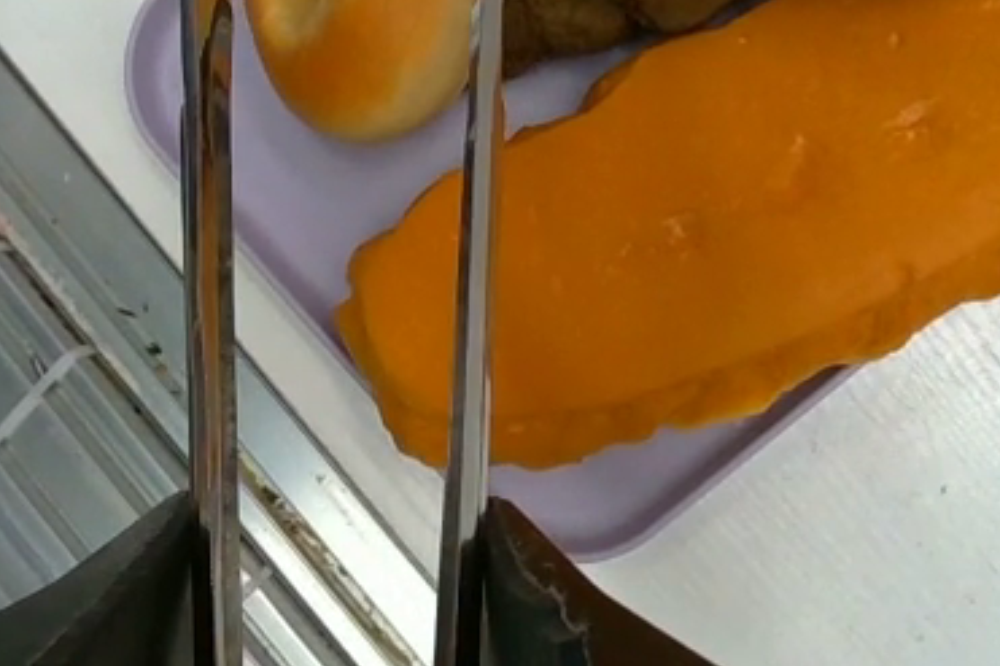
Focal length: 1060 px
Q: Because of the tray at x=314, y=195, which side of the frame is the safe lane, left or right?
A: right
Q: A crop window starts centred on the image; to move it farther from the tray at x=314, y=195, should it slide left or right?
A: right
